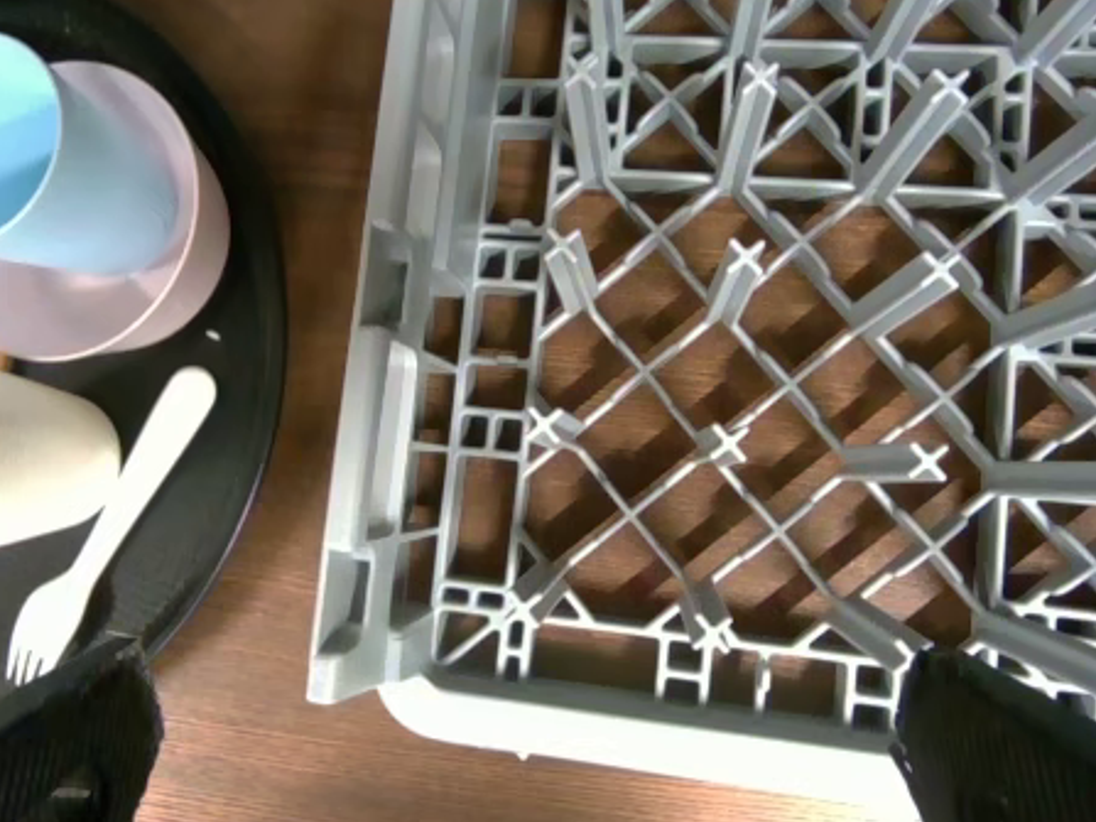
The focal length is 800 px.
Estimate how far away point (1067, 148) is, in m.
0.25
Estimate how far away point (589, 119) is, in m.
0.26
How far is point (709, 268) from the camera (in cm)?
31.9
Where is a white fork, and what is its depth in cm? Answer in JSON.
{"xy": [55, 604], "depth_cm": 34.0}
